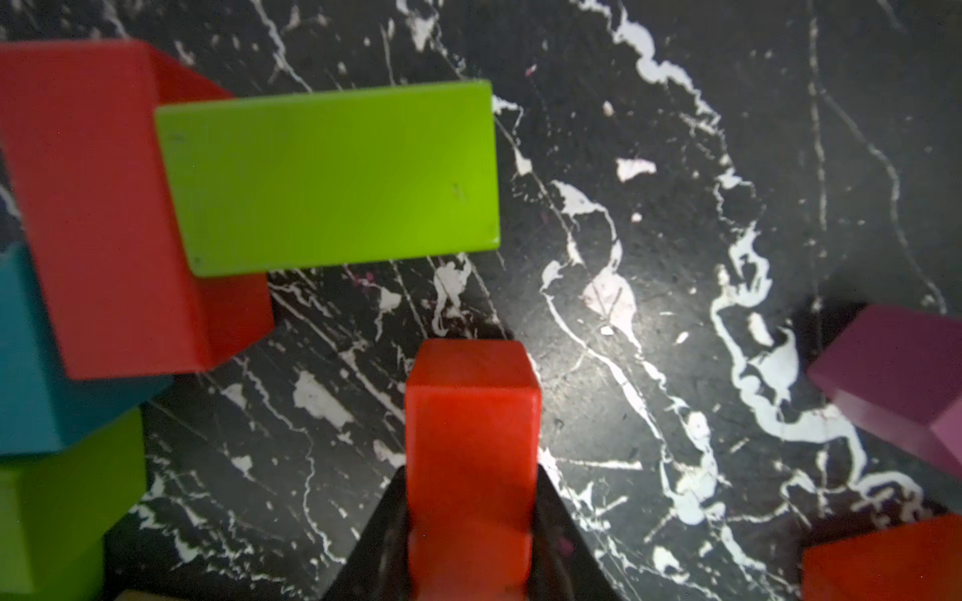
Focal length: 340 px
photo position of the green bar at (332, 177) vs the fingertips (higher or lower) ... higher
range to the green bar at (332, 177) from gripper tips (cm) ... 8.2
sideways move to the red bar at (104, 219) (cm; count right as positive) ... -6.5
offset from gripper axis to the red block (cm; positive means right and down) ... [+0.0, -3.8]
